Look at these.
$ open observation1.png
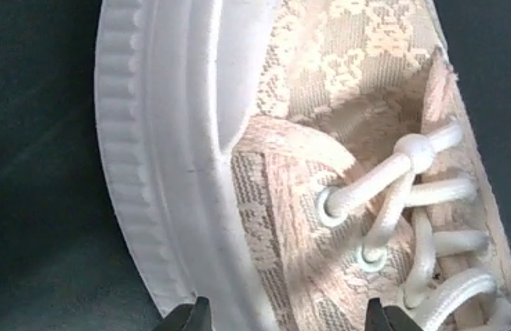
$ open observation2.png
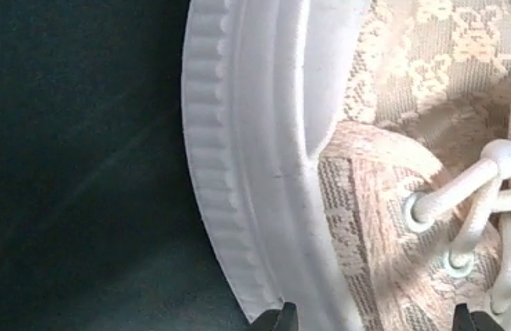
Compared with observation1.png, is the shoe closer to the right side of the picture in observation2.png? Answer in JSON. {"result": "yes"}
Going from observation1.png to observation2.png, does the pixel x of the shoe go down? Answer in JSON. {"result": "no"}
